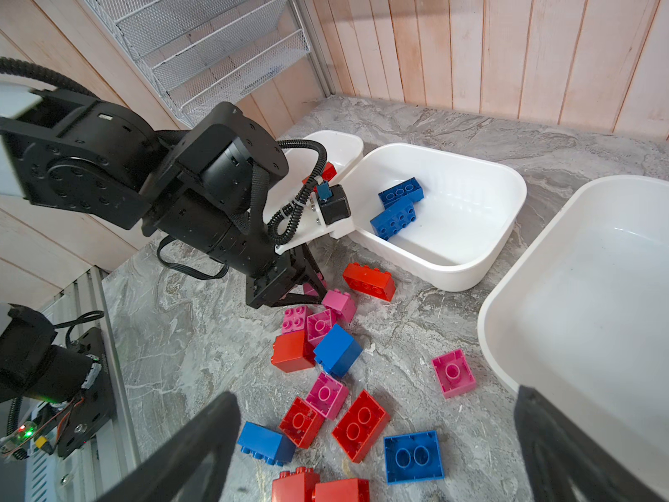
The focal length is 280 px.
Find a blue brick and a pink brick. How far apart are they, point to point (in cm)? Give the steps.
Blue brick: pixel (412, 457), depth: about 24.5 cm
Pink brick: pixel (454, 375), depth: about 27.2 cm
Gap in the image plane: about 7.1 cm
Depth gap = 27.2 - 24.5 = 2.7 cm
Straight-line distance = sqrt(gap in the image plane^2 + depth gap^2) = sqrt(7.1^2 + 2.7^2) = 7.6 cm
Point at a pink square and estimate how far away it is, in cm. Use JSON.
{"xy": [321, 321], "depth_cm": 34.2}
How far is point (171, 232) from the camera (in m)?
0.248
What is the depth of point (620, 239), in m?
0.309
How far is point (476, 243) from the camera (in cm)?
36.5
